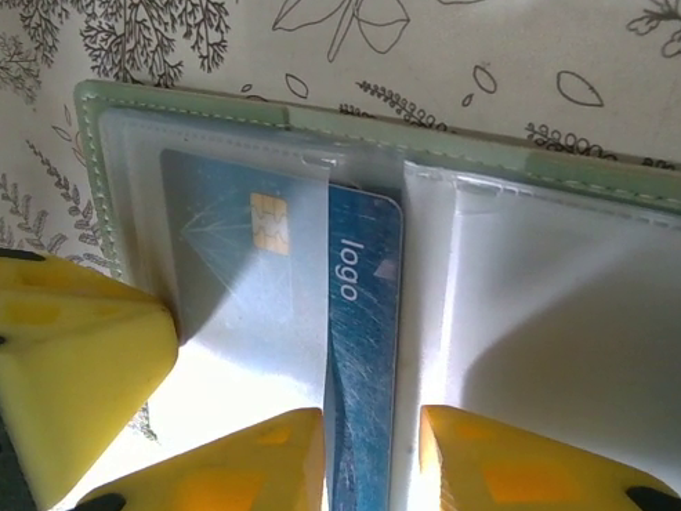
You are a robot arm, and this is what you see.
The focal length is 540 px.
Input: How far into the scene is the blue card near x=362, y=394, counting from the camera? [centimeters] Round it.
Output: 10 centimeters
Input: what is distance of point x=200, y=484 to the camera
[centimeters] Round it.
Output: 7 centimeters
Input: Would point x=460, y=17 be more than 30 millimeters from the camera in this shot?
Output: yes
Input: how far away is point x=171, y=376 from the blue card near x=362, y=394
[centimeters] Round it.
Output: 6 centimeters
